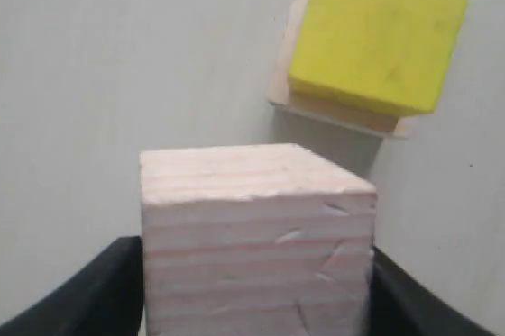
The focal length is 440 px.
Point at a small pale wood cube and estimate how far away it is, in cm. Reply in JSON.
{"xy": [259, 230], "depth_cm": 9.0}
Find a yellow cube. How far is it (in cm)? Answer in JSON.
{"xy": [383, 18], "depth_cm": 17.4}
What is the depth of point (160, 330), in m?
0.089
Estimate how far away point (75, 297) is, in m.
0.084
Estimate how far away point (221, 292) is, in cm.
9.0
